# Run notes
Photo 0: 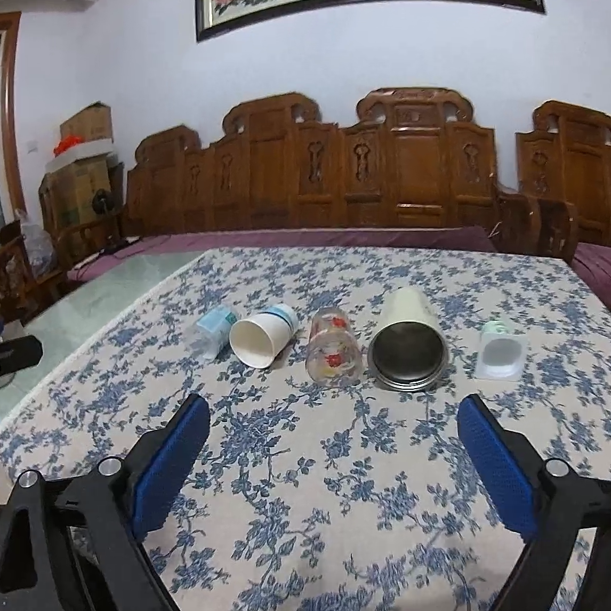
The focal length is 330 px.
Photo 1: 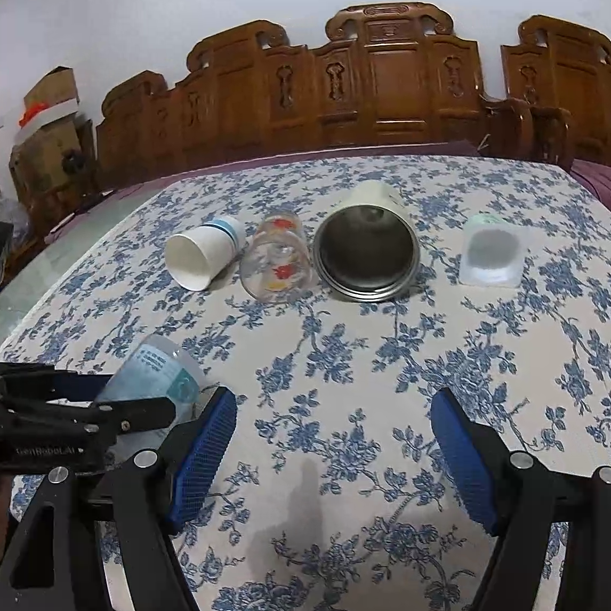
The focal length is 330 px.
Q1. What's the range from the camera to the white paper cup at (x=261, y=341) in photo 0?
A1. About 41.3 centimetres.

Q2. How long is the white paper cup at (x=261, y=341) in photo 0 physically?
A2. Estimated 10.0 centimetres.

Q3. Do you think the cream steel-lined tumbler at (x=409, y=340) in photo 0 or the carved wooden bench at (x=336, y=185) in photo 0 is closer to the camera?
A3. the cream steel-lined tumbler

